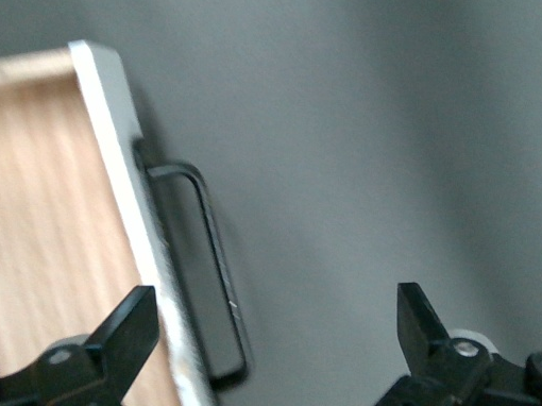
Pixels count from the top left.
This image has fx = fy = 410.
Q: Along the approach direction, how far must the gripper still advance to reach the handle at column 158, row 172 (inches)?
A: Estimated 3.5 in.
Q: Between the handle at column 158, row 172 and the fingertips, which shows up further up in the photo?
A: In the photo, the handle at column 158, row 172 appears further up.
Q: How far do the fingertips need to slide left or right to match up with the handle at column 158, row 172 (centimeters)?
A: I'd say 7.8 cm left.
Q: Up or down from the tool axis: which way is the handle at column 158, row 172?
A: It's up.
